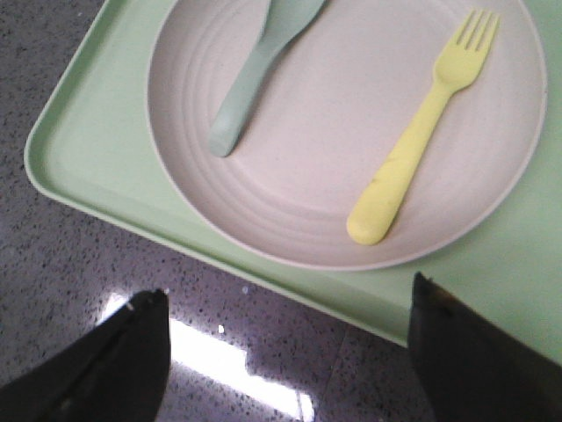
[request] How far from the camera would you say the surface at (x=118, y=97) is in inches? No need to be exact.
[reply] 11 in
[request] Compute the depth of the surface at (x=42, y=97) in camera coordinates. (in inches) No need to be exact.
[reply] 12 in
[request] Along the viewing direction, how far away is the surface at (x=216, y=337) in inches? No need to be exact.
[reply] 10 in
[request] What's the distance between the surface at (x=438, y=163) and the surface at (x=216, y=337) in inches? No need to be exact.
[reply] 6 in
